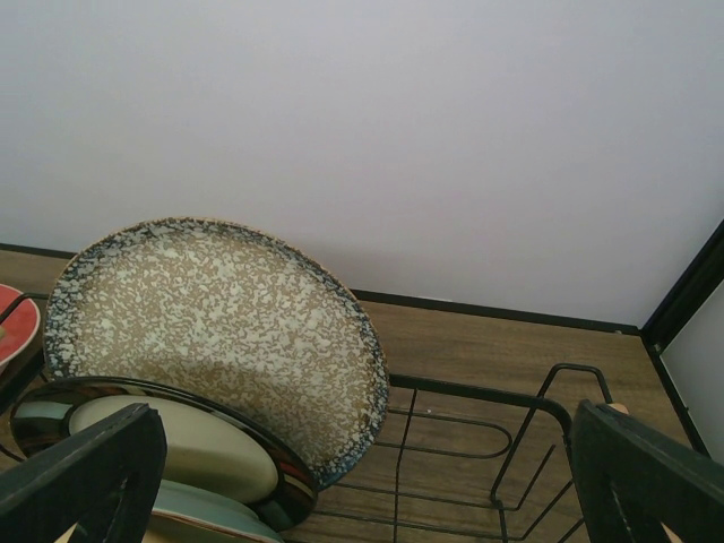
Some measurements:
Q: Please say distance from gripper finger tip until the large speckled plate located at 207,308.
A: 264 mm
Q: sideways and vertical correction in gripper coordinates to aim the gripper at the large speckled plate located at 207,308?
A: left by 119 mm, down by 94 mm
